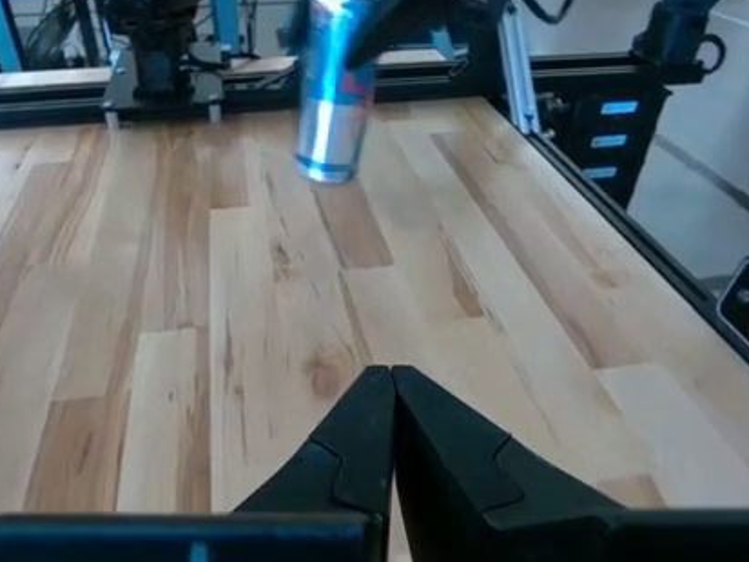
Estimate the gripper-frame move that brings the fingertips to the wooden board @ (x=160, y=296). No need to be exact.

The gripper should go 13 cm to the left, 8 cm down and 28 cm forward.

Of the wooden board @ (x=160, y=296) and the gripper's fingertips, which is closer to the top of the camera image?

The wooden board @ (x=160, y=296) is nearer the top of the camera image than the gripper's fingertips.

